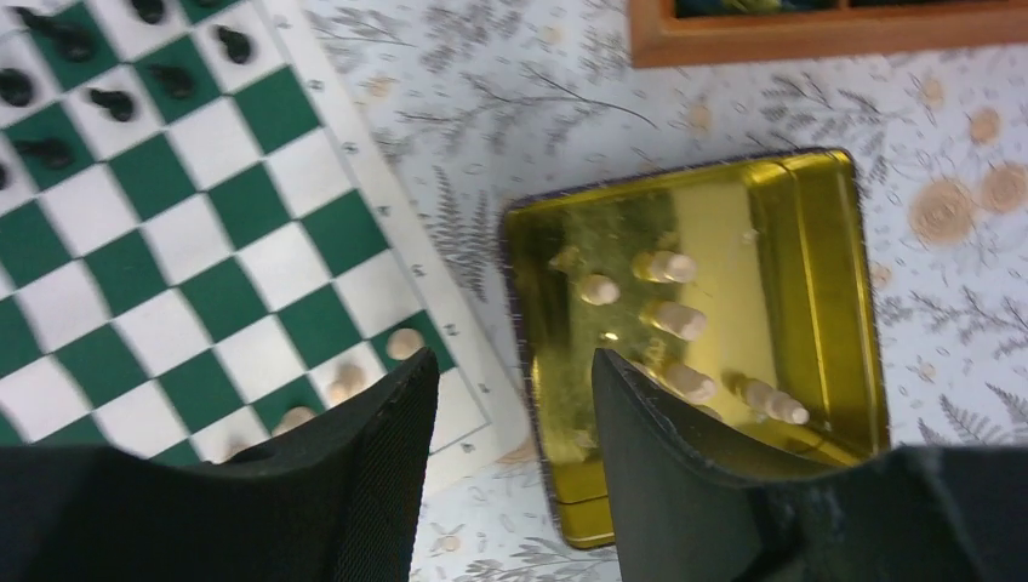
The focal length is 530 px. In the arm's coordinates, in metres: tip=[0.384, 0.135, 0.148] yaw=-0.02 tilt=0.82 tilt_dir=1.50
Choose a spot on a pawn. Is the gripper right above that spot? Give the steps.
Pawn: at (47, 150)
Where the gripper would land: (504, 315)
Gap right in the image: about -0.233 m
Gap up in the image: about 0.086 m
Image right, in the arm's axes = (cos(yaw), sin(yaw)) = (cos(-0.02), sin(-0.02)) = (1.000, -0.020)
Image up, in the arm's axes = (-sin(yaw), cos(yaw)) = (0.020, 1.000)
Move = gap right * image right + gap up * image up = -0.233 * (1.000, -0.020) + 0.086 * (0.020, 1.000) = (-0.231, 0.091) m
Goal = tip + move = (0.384, 0.135) + (-0.231, 0.091) = (0.153, 0.226) m
Distance to move = sqrt((-0.231)^2 + 0.091^2) = 0.248 m
Lined up (within 0.02 m)? 0.248 >= 0.02, so no
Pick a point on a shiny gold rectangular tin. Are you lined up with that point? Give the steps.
Shiny gold rectangular tin: at (758, 217)
Where the gripper would land: (504, 315)
Gap right in the image: about 0.141 m
Gap up in the image: about 0.054 m
Image right, in the arm's axes = (cos(yaw), sin(yaw)) = (cos(-0.02), sin(-0.02)) = (1.000, -0.020)
Image up, in the arm's axes = (-sin(yaw), cos(yaw)) = (0.020, 1.000)
Move = gap right * image right + gap up * image up = 0.141 * (1.000, -0.020) + 0.054 * (0.020, 1.000) = (0.142, 0.051) m
Goal = tip + move = (0.384, 0.135) + (0.142, 0.051) = (0.526, 0.186) m
Distance to move = sqrt(0.142^2 + 0.051^2) = 0.151 m
Lined up (within 0.02 m)? 0.151 >= 0.02, so no
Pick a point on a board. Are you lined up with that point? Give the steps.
Board: at (223, 263)
Where the gripper would land: (504, 315)
Gap right in the image: about -0.150 m
Gap up in the image: about 0.029 m
Image right, in the arm's axes = (cos(yaw), sin(yaw)) = (cos(-0.02), sin(-0.02)) = (1.000, -0.020)
Image up, in the arm's axes = (-sin(yaw), cos(yaw)) = (0.020, 1.000)
Move = gap right * image right + gap up * image up = -0.150 * (1.000, -0.020) + 0.029 * (0.020, 1.000) = (-0.149, 0.032) m
Goal = tip + move = (0.384, 0.135) + (-0.149, 0.032) = (0.235, 0.167) m
Distance to move = sqrt((-0.149)^2 + 0.032^2) = 0.152 m
Lined up (within 0.02 m)? 0.152 >= 0.02, so no
